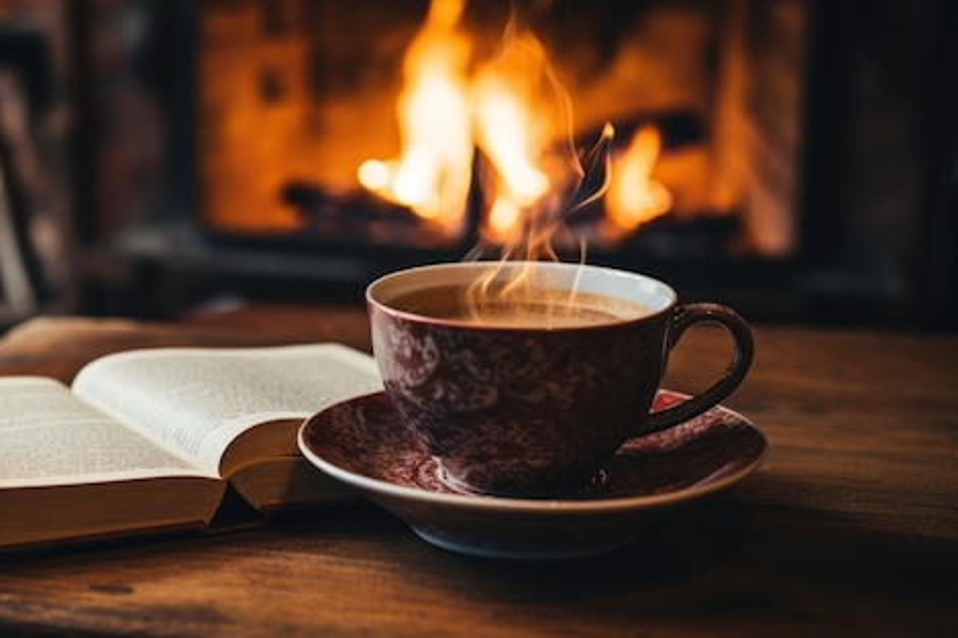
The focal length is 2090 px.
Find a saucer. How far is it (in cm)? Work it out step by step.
Position in the image: (543, 520)
Edges: (302, 451), (751, 471)
Apparent span = sqrt((751 - 302)**2 + (471 - 451)**2) = 449 px
Actual span ~ 14.6 cm
Depth = focal length * actual span / apparent span = 2090 * 14.6 / 449 = 68.0 cm
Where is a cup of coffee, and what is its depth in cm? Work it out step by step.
Position in the image: (537, 367)
Edges: (382, 367), (749, 363)
Apparent span = sqrt((749 - 382)**2 + (367 - 363)**2) = 367 px
Actual span ~ 11.7 cm
Depth = focal length * actual span / apparent span = 2090 * 11.7 / 367 = 66.6 cm
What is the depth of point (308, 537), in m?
0.686
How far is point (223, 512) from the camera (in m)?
0.704
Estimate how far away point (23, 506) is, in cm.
66.6
